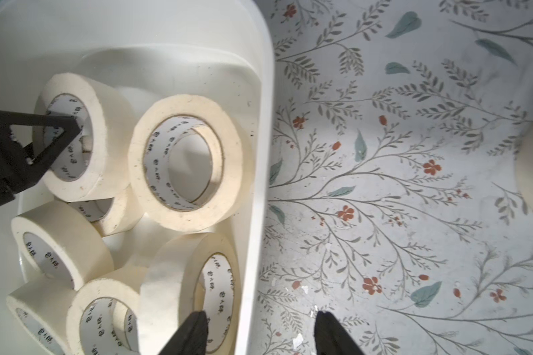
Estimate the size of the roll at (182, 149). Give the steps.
True size ~ 11.7 cm
Edge pixels: (159, 100), (218, 222)
Size in the image = sqrt((218 - 159)**2 + (222 - 100)**2) = 136 px
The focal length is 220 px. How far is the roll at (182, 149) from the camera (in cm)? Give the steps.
Depth = focal length * true size / size in the image = 220 * 11.7 / 136 = 18.9 cm
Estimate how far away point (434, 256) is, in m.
0.226
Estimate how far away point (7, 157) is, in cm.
20.0
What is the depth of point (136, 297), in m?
0.220
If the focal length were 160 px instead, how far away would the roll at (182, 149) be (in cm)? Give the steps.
Depth = focal length * true size / size in the image = 160 * 11.7 / 136 = 13.8 cm
